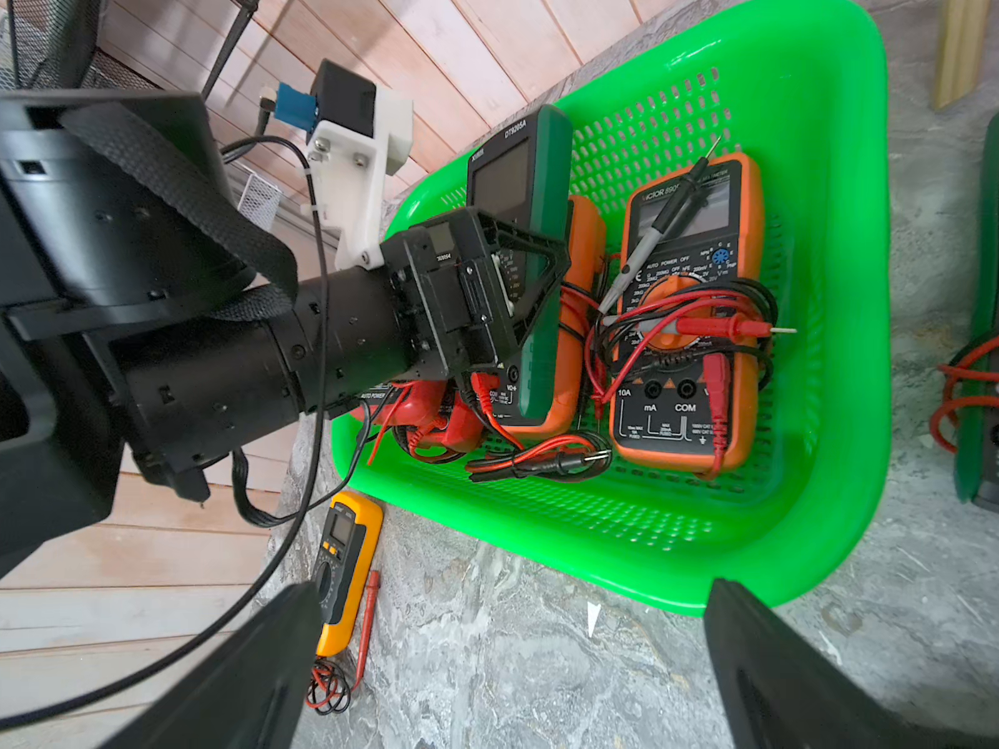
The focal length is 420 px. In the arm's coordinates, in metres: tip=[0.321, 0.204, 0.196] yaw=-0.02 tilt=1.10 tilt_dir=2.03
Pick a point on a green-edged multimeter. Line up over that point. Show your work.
Green-edged multimeter: pixel (517, 185)
Going straight down, the gripper lands at: (676, 600)
Offset right in the picture: about -0.056 m
Offset up in the picture: about 0.216 m
Picture right, in the arm's axes = (cos(yaw), sin(yaw)) = (cos(-0.02), sin(-0.02)) = (1.000, -0.020)
Picture up, in the arm's axes = (-sin(yaw), cos(yaw)) = (0.020, 1.000)
Move = offset right * picture right + offset up * picture up = -0.056 * (1.000, -0.020) + 0.216 * (0.020, 1.000) = (-0.052, 0.217) m
New position = tip + move = (0.321, 0.204) + (-0.052, 0.217) = (0.269, 0.421) m
Distance to move = sqrt((-0.052)^2 + 0.217^2) = 0.223 m
Lined up already (within 0.02 m)? 0.223 >= 0.02, so no
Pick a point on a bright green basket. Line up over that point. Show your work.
Bright green basket: pixel (771, 76)
Going straight down, the gripper lands at: (676, 600)
Offset right in the picture: about 0.079 m
Offset up in the picture: about 0.227 m
Picture right, in the arm's axes = (cos(yaw), sin(yaw)) = (cos(-0.02), sin(-0.02)) = (1.000, -0.020)
Picture up, in the arm's axes = (-sin(yaw), cos(yaw)) = (0.020, 1.000)
Move = offset right * picture right + offset up * picture up = 0.079 * (1.000, -0.020) + 0.227 * (0.020, 1.000) = (0.084, 0.225) m
New position = tip + move = (0.321, 0.204) + (0.084, 0.225) = (0.405, 0.429) m
Distance to move = sqrt(0.084^2 + 0.225^2) = 0.240 m
Lined up already (within 0.02 m)? 0.240 >= 0.02, so no
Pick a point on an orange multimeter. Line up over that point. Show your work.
Orange multimeter: pixel (354, 513)
Going straight down, the gripper lands at: (676, 600)
Offset right in the picture: about -0.359 m
Offset up in the picture: about 0.068 m
Picture right, in the arm's axes = (cos(yaw), sin(yaw)) = (cos(-0.02), sin(-0.02)) = (1.000, -0.020)
Picture up, in the arm's axes = (-sin(yaw), cos(yaw)) = (0.020, 1.000)
Move = offset right * picture right + offset up * picture up = -0.359 * (1.000, -0.020) + 0.068 * (0.020, 1.000) = (-0.358, 0.075) m
New position = tip + move = (0.321, 0.204) + (-0.358, 0.075) = (-0.037, 0.279) m
Distance to move = sqrt((-0.358)^2 + 0.075^2) = 0.366 m
Lined up already (within 0.02 m)? 0.366 >= 0.02, so no
